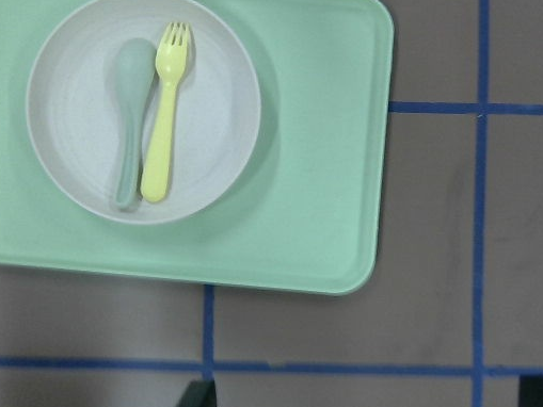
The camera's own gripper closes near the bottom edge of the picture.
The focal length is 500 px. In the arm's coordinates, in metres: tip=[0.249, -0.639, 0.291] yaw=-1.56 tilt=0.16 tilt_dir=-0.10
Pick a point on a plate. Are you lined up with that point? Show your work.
Plate: at (73, 111)
Going straight down, the gripper lands at: (339, 294)
Error right in the picture ≈ -0.232 m
Error up in the picture ≈ 0.169 m
Picture right, in the arm's axes = (cos(yaw), sin(yaw)) = (cos(-1.56), sin(-1.56)) = (0.011, -1.000)
Picture up, in the arm's axes = (-sin(yaw), cos(yaw)) = (1.000, 0.011)
Move = error right · picture right + error up · picture up = -0.232 · (0.011, -1.000) + 0.169 · (1.000, 0.011) = (0.166, 0.234) m
New position = tip + move = (0.249, -0.639) + (0.166, 0.234) = (0.415, -0.405) m
Distance to move = √(0.166² + 0.234²) = 0.287 m
Lined up (within 0.02 m)? 0.287 ≥ 0.02, so no
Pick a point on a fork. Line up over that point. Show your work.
Fork: at (172, 50)
Going straight down, the gripper lands at: (339, 294)
Error right in the picture ≈ -0.141 m
Error up in the picture ≈ 0.218 m
Picture right, in the arm's axes = (cos(yaw), sin(yaw)) = (cos(-1.56), sin(-1.56)) = (0.011, -1.000)
Picture up, in the arm's axes = (-sin(yaw), cos(yaw)) = (1.000, 0.011)
Move = error right · picture right + error up · picture up = -0.141 · (0.011, -1.000) + 0.218 · (1.000, 0.011) = (0.216, 0.143) m
New position = tip + move = (0.249, -0.639) + (0.216, 0.143) = (0.465, -0.496) m
Distance to move = √(0.216² + 0.143²) = 0.259 m
Lined up to begin with (within 0.02 m)? 0.259 ≥ 0.02, so no
